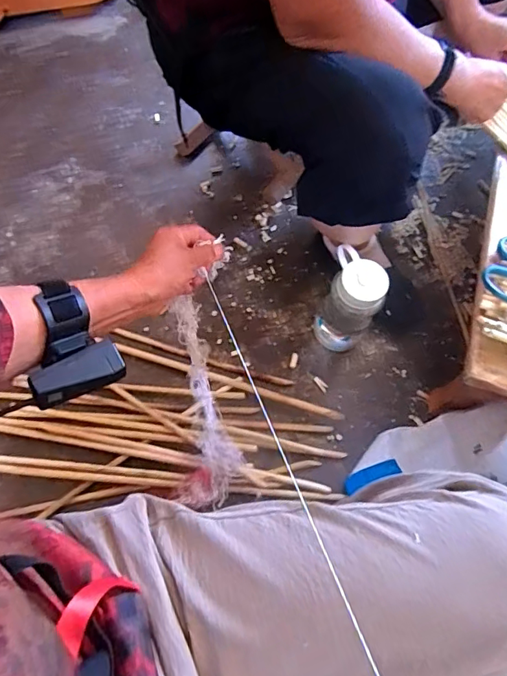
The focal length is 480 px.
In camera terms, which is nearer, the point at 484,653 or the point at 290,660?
the point at 484,653

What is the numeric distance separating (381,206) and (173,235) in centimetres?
21.7

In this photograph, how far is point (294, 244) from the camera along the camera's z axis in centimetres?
85.6

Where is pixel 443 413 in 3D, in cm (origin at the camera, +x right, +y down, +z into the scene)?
(28.1, 10.6, 71.7)

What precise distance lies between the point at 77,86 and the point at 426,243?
2.717 feet

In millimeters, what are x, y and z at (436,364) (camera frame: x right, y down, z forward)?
(297, 37, 780)

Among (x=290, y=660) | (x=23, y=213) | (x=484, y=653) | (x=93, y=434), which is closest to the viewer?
(x=484, y=653)

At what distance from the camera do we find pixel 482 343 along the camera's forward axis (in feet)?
1.767

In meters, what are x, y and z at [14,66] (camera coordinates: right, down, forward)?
(-0.545, -0.623, 1.027)

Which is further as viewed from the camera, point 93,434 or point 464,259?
point 464,259

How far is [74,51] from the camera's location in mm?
1059

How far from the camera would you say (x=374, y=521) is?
0.337 metres

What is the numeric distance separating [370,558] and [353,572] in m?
0.013

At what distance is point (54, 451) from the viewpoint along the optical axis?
70.1 centimetres

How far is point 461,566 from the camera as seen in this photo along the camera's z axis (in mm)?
300

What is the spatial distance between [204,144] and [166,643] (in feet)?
2.775

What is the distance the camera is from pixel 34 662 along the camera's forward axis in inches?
8.45

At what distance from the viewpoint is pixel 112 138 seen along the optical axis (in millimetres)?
958

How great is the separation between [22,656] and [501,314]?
516 mm

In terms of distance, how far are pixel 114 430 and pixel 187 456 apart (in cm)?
11.6

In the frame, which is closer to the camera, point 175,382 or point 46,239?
point 175,382

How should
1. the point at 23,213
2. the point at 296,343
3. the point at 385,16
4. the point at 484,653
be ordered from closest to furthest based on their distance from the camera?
the point at 484,653 → the point at 385,16 → the point at 296,343 → the point at 23,213

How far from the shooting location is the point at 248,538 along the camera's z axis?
0.354 meters
